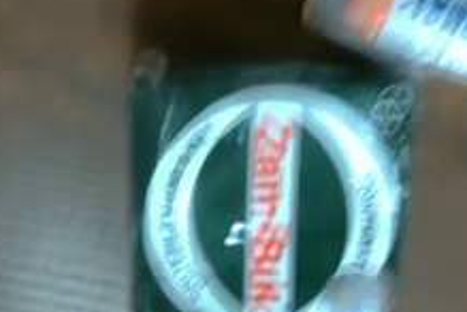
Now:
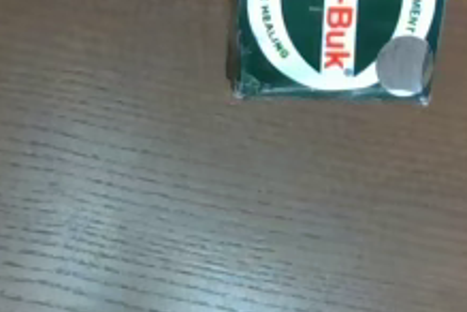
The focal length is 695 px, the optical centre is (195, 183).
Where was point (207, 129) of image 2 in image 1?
out of view
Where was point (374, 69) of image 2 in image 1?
[314, 311]
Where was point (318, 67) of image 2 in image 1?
out of view
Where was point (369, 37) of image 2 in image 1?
[308, 268]
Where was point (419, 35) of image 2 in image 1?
[372, 269]
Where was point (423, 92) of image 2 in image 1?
out of view
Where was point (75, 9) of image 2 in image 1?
out of view
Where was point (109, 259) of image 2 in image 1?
out of view
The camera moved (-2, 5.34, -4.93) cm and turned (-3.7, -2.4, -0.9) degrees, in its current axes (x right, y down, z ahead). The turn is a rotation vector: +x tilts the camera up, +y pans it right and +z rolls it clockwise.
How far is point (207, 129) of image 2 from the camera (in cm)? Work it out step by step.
Same point in image 1: out of view, so can't triangulate
Estimated depth ≈ 23.8 cm
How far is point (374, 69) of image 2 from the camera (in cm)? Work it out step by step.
Same point in image 1: (314, 311)
Lens distortion: small
Corrected for the turn = (314, 311) rotated by (3.7, 2.4, 0.9) degrees = (341, 268)
Shift in y = 268 - 69 = 199 px
Pixels from centre = 268 - 183 = 85 px
Depth = (focal length * move down - pixels from centre * move ahead) / shift = (695 * 5.34 - 85 * (-4.93)) / 199 = (3711.3 - (-419.05)) / 199 = 4130.35 / 199 = 20.8 cm
